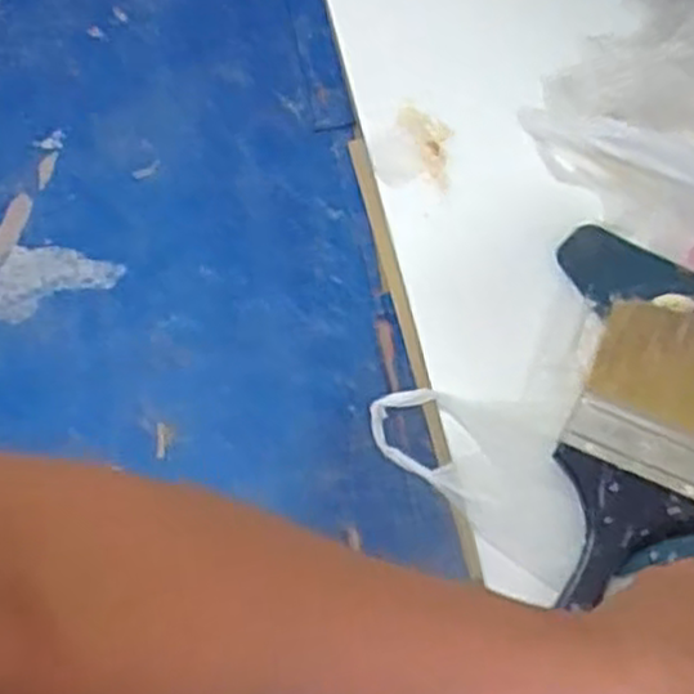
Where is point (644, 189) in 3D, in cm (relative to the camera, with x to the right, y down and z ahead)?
(20.6, -10.9, 61.8)

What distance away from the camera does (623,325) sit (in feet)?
1.912

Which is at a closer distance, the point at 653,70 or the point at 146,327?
the point at 653,70

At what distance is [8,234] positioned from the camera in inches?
65.03

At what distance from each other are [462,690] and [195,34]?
1.650 metres

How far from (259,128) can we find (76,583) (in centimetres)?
146.1

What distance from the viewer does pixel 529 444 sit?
57.0 centimetres

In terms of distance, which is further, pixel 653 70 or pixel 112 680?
pixel 653 70

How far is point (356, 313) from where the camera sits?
1502mm

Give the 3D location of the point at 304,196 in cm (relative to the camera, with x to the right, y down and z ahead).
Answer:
(-7.2, -26.4, 161.3)

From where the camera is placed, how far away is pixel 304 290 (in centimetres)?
153.3

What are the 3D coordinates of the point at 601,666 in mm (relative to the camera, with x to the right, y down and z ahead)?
(109, 136, 392)

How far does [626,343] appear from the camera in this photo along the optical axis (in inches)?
22.69

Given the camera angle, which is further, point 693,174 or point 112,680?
point 693,174

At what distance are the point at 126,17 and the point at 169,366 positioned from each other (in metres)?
0.761

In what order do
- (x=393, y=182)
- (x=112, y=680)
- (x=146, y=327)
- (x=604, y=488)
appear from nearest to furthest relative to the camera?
(x=112, y=680), (x=604, y=488), (x=393, y=182), (x=146, y=327)

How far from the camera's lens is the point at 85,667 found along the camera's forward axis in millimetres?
332

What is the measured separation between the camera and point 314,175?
1625 millimetres

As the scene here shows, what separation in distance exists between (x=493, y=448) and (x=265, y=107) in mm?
1277

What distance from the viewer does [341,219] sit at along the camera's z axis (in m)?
1.577

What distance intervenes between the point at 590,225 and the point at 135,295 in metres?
1.097

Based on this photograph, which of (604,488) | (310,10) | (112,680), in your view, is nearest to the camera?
(112,680)

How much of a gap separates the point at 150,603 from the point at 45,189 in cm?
153.2
